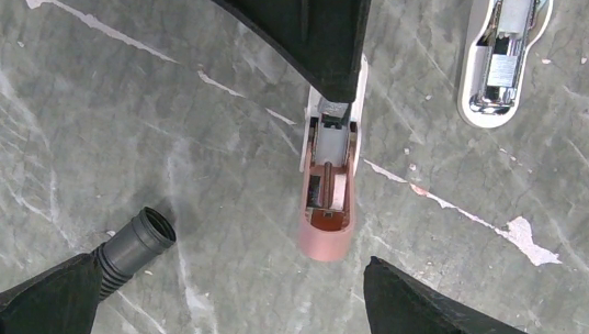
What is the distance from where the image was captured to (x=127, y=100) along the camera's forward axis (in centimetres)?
25.4

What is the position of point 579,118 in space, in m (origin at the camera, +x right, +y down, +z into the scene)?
(0.142, -0.024, 0.253)

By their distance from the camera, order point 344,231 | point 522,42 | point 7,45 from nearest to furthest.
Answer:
point 344,231
point 522,42
point 7,45

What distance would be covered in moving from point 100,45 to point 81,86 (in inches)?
0.95

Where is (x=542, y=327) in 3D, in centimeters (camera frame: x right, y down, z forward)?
(13.2, 8.6, 25.9)

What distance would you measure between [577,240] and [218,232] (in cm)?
18.8

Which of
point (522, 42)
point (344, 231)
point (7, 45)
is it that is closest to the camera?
point (344, 231)

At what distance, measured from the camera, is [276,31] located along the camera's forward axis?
195 mm

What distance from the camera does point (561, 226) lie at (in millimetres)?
256

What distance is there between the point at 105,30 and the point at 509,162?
8.77 inches

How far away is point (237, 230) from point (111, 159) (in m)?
0.080

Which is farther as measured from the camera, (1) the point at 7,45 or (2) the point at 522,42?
(1) the point at 7,45

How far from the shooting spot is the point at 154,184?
0.256m

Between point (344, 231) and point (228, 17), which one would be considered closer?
point (344, 231)

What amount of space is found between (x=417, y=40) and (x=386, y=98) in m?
0.032

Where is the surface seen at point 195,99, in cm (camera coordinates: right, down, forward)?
(-5.3, -3.6, 25.4)

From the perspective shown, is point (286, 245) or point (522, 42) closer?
point (522, 42)

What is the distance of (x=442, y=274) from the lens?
0.258 m

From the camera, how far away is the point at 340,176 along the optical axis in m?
0.227

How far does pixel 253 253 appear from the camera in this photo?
10.16 inches

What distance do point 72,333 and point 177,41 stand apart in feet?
0.569

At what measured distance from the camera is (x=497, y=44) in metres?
0.234

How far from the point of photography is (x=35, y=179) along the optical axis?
257 millimetres
